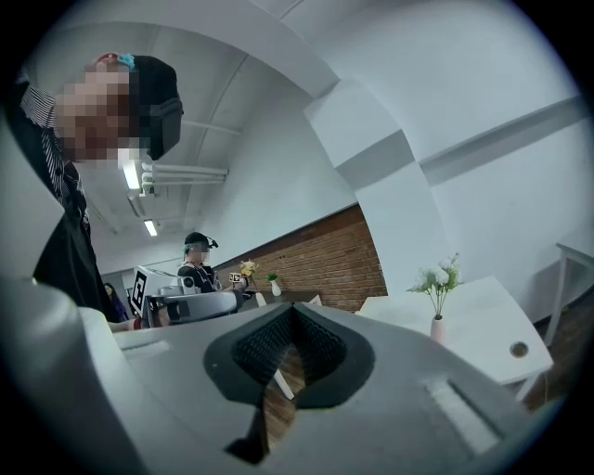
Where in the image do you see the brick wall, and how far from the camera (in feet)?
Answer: 315,263, 4.3 feet
